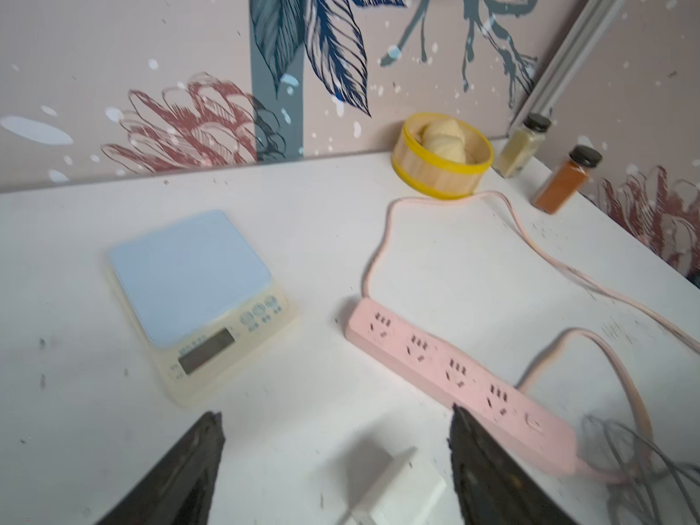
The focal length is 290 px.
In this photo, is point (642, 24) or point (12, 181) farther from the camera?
point (642, 24)

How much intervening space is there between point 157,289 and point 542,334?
44.9 cm

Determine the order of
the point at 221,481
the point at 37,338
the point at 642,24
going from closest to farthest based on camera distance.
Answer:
the point at 221,481, the point at 37,338, the point at 642,24

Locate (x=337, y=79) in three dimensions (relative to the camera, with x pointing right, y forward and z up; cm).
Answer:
(-2.2, 49.8, 29.3)

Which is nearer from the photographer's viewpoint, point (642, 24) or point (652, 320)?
point (652, 320)

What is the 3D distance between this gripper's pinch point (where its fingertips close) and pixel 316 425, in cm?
19.6

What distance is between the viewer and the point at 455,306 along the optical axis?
387 mm

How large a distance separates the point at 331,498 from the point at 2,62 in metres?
0.539

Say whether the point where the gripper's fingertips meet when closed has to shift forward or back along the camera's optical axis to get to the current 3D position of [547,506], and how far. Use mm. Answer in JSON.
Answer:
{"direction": "back", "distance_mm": 33}

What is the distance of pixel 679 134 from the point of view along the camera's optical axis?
0.560m

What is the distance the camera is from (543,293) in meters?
0.438

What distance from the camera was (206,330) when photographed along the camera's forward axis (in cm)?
27.5

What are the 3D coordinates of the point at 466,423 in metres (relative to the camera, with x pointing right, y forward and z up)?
(0.032, 0.086, -0.042)

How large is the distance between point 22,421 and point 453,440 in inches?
12.76

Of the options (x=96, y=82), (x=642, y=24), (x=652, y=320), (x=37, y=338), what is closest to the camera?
(x=37, y=338)

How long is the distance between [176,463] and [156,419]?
0.729ft

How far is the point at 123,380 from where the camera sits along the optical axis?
0.822 ft

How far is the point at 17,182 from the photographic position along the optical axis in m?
0.367

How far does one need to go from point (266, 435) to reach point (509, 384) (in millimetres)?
262

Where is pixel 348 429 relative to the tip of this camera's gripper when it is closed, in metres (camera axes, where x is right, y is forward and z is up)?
(0.005, 0.178, -0.094)

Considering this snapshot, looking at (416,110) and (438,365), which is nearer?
(438,365)

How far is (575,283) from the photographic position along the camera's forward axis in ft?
1.528

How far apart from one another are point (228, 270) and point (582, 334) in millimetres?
449

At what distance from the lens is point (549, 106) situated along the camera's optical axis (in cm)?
72.1

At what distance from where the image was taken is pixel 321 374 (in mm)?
297

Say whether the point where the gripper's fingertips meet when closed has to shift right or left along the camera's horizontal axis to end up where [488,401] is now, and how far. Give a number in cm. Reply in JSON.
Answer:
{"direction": "right", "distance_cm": 13.9}

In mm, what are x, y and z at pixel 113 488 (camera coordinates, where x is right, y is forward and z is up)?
(-176, 210, -157)
